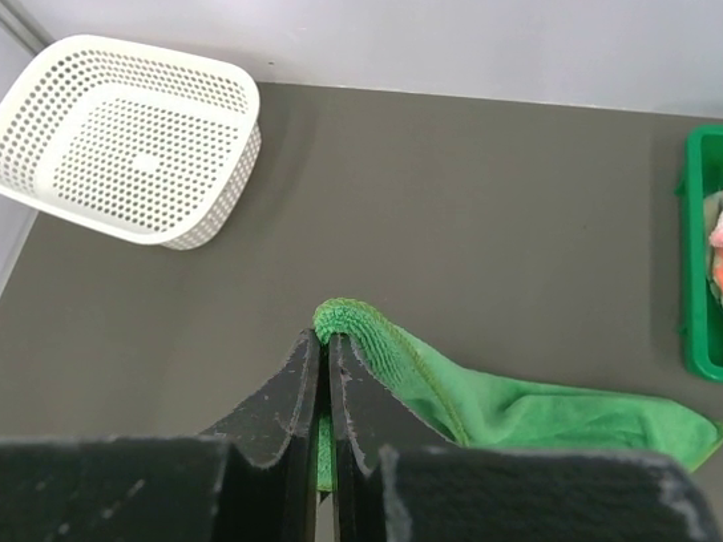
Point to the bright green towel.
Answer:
(513, 409)

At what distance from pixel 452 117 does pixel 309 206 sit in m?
0.204

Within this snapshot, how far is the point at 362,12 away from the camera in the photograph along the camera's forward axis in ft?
1.808

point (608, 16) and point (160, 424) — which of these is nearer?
point (608, 16)

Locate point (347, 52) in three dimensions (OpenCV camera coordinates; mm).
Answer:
(-17, -259, 613)

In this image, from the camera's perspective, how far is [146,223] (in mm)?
647

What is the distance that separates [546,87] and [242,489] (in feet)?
2.098

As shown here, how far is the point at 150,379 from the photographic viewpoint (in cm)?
58.2

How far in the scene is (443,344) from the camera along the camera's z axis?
545mm

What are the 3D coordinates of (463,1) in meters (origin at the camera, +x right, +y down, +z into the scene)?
(0.100, -0.264, 0.510)

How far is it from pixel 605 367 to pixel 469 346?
13.0 centimetres

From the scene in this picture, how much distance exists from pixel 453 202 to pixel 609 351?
223 millimetres

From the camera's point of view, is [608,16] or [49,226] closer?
[608,16]

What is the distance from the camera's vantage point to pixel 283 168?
64.8cm

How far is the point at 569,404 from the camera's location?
483 mm

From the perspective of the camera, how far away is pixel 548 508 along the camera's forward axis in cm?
3.2

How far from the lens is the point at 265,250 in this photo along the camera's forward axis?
0.614 m

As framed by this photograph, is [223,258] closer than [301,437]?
No
